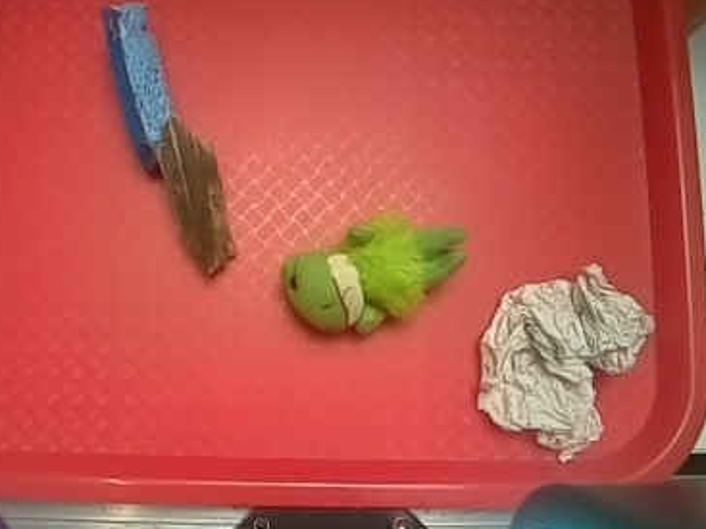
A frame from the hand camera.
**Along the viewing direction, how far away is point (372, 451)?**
29.7 centimeters

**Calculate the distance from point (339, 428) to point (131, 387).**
10.0 centimeters

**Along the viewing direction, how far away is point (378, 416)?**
30.0 centimeters

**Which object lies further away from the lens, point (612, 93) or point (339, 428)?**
point (612, 93)

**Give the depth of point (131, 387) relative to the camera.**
28.4 centimeters

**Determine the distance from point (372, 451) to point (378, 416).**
1.6 centimeters

